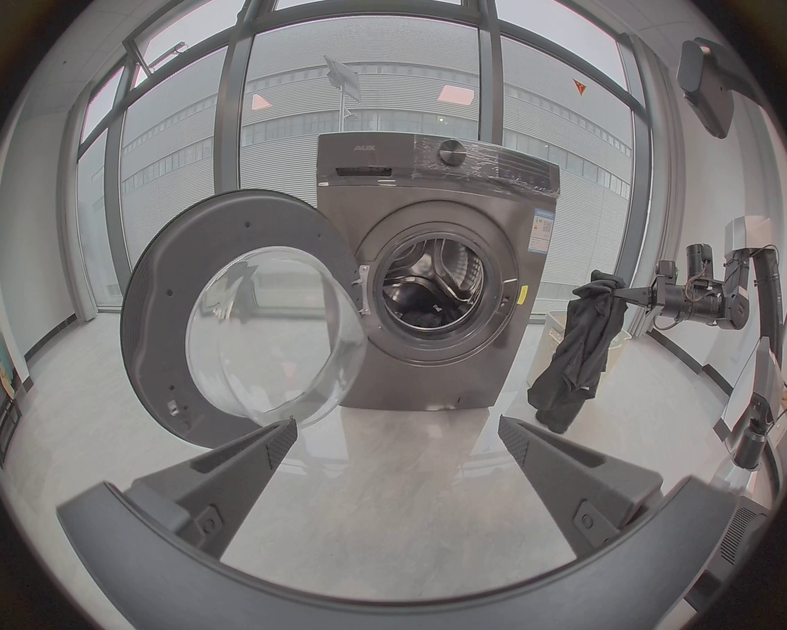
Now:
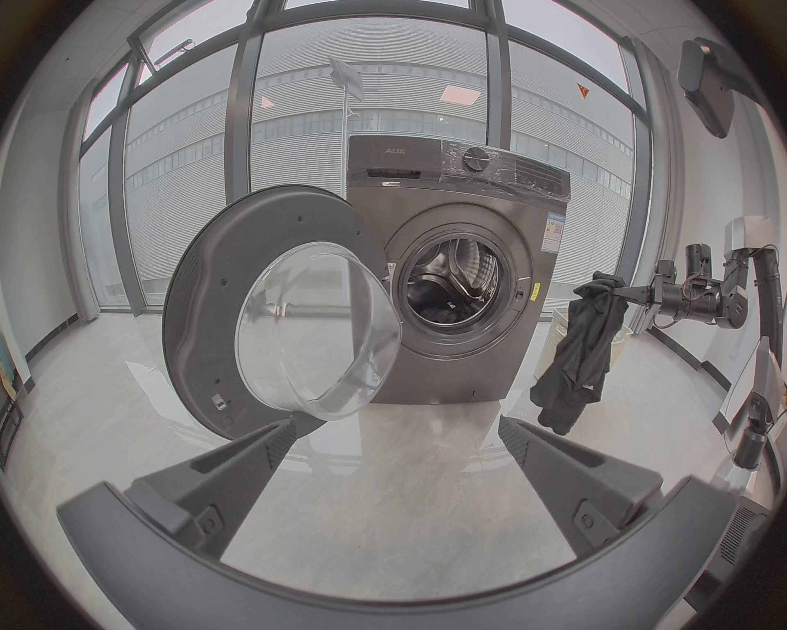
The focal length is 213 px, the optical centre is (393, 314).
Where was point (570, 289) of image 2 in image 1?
[568, 290]
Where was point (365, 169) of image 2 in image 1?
[333, 168]
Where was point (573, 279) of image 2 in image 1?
[572, 281]
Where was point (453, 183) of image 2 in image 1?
[428, 179]
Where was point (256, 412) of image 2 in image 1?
[214, 418]
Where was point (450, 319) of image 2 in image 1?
[434, 323]
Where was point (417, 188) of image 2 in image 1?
[389, 186]
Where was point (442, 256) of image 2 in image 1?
[427, 257]
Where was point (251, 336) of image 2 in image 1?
[202, 344]
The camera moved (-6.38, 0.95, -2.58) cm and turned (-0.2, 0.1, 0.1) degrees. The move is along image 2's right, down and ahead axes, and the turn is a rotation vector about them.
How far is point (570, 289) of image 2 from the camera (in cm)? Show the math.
In image 1: (568, 290)
Lens distortion: too large to triangulate
Depth by eye ≈ 142.9 cm
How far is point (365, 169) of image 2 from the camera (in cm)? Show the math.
In image 1: (333, 168)
Lens distortion: too large to triangulate
Depth by eye ≈ 41.4 cm
